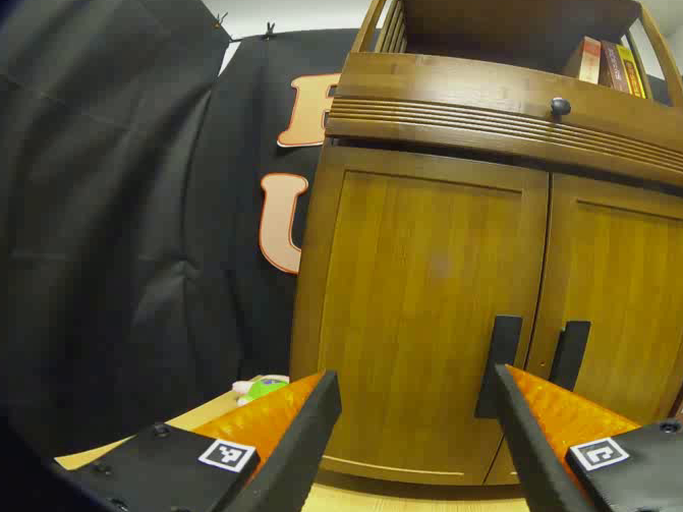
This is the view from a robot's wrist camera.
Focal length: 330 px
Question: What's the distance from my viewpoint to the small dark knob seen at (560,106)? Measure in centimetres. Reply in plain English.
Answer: The camera is separated from the small dark knob seen at (560,106) by 28.2 cm.

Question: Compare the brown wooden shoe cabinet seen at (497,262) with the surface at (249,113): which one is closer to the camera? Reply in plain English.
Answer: Between the brown wooden shoe cabinet seen at (497,262) and the surface at (249,113), the lens is nearest to the brown wooden shoe cabinet seen at (497,262).

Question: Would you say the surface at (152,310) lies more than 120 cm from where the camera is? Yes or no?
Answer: no

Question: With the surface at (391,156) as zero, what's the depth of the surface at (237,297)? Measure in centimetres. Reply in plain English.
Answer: Taking the surface at (391,156) as the reference, the surface at (237,297) is farther away by 71.2 cm.

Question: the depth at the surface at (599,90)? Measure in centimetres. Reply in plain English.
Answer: The z-distance from the camera to the surface at (599,90) is 28.0 cm.

